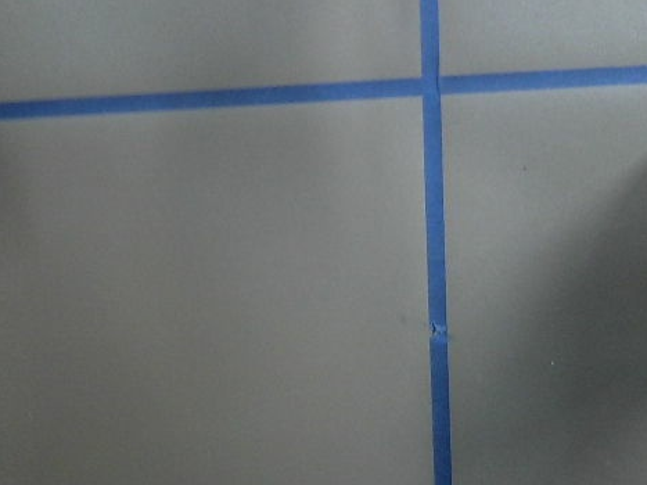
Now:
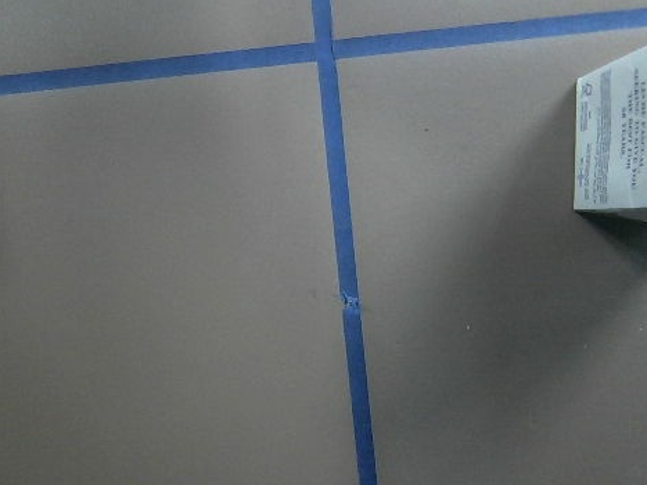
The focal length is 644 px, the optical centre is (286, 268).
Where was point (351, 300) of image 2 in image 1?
[439, 328]
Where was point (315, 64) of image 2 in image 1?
[420, 99]
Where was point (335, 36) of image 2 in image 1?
[442, 73]
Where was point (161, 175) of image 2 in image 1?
[264, 197]
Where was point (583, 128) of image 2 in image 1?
out of view
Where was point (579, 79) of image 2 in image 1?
out of view
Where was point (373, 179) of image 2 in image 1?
[469, 213]
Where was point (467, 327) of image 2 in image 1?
[551, 363]
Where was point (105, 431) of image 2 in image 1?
[195, 437]
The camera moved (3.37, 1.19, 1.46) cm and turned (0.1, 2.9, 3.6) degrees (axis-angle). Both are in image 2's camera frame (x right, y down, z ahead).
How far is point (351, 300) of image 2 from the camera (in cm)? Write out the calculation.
Match in image 1: (439, 328)
Lens distortion: small
With the camera's turn undone = (439, 328) rotated by (-0.1, -2.9, -3.6) degrees = (408, 320)
Shift in x = 408 - 351 = 57 px
Pixels from centre = 408 - 286 = 122 px
Depth = (focal length * move right - pixels from centre * move ahead) / shift = (644 * 3.37 - 122 * 1.46) / 57 = (2170.28 - 178.12) / 57 = 1992.16 / 57 = 35.0 cm
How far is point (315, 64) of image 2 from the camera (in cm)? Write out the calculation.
Match in image 1: (420, 99)
Lens distortion: small
With the camera's turn undone = (420, 99) rotated by (-0.1, -2.9, -3.6) degrees = (376, 95)
Shift in x = 376 - 315 = 61 px
Pixels from centre = 376 - 286 = 90 px
Depth = (focal length * move right - pixels from centre * move ahead) / shift = (644 * 3.37 - 90 * 1.46) / 61 = (2170.28 - 131.4) / 61 = 2038.88 / 61 = 33.4 cm
